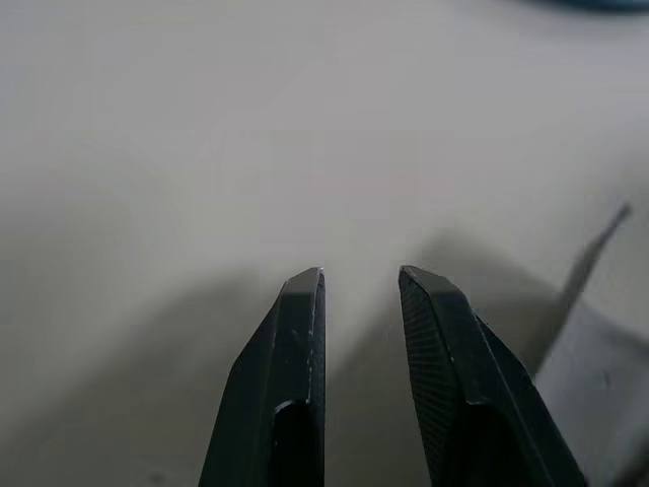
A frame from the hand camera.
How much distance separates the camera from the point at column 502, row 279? Estimated at 13.7 cm.
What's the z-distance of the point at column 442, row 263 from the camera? Looks like 13.7 cm.
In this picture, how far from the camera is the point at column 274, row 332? Estimated at 7.0 cm.
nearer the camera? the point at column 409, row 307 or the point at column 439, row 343 It looks like the point at column 439, row 343 is nearer.
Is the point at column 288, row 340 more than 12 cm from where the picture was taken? Nope.
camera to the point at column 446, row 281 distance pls It's 8.3 cm away.
